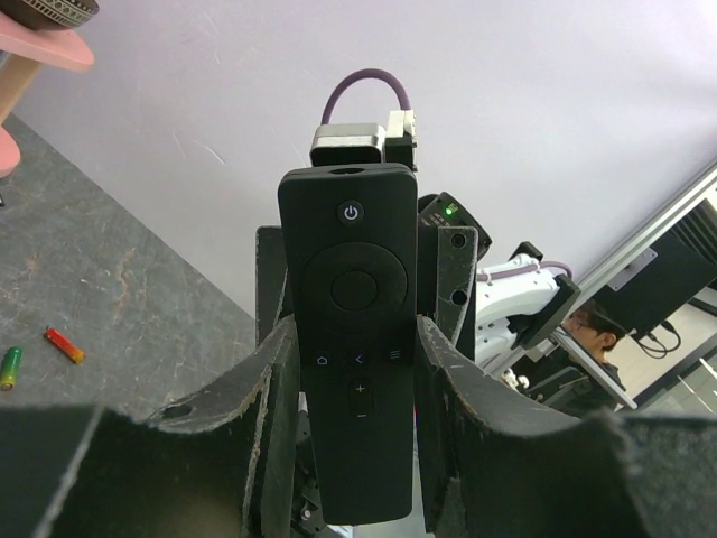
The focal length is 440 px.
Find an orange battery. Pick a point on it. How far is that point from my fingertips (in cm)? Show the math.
Where the fingertips would meet: at (358, 327), depth ~ 14.9 cm
Orange battery: at (61, 342), depth ~ 43.1 cm
Ahead = object depth - fingertip depth = 43.1 - 14.9 = 28.2 cm
Right of the fingertips ~ -29.9 cm
Down from the fingertips ~ 5.2 cm
Total distance = sqrt(ahead**2 + right**2 + down**2) = sqrt(28.2**2 + (-29.9)**2 + 5.2**2) = 41.4 cm
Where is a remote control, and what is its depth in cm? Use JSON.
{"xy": [350, 223], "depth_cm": 12.6}
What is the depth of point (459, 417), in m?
0.077
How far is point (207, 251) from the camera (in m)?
0.798
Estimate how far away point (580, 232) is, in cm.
82.6
